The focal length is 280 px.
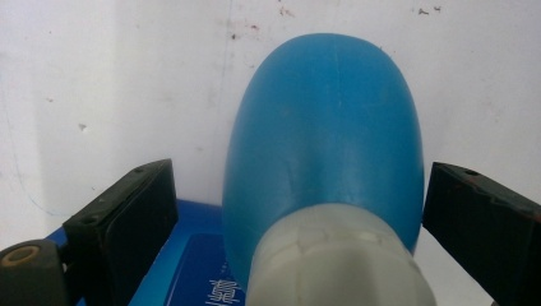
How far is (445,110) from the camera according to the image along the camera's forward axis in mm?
225

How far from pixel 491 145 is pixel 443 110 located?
5.9cm

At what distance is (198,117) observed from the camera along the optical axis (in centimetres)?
22.7

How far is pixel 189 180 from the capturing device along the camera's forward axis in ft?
0.805

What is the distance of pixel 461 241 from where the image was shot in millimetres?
78

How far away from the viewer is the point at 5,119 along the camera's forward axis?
227mm

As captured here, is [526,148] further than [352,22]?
Yes

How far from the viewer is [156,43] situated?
0.683 ft

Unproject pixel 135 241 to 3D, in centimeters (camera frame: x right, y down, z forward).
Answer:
(-3.6, 2.4, 7.4)

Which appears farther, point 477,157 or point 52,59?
point 477,157

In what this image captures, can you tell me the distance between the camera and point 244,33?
0.675 feet

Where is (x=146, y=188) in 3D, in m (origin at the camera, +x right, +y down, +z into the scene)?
(-0.036, 0.010, 0.079)

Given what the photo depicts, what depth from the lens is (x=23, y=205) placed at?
25.4 cm

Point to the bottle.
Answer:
[326,139]

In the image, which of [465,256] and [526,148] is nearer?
[465,256]

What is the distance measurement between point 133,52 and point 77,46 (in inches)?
1.68

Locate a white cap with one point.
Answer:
[332, 268]

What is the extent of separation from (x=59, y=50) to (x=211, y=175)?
0.151m

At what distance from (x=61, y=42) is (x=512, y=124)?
1.202 feet
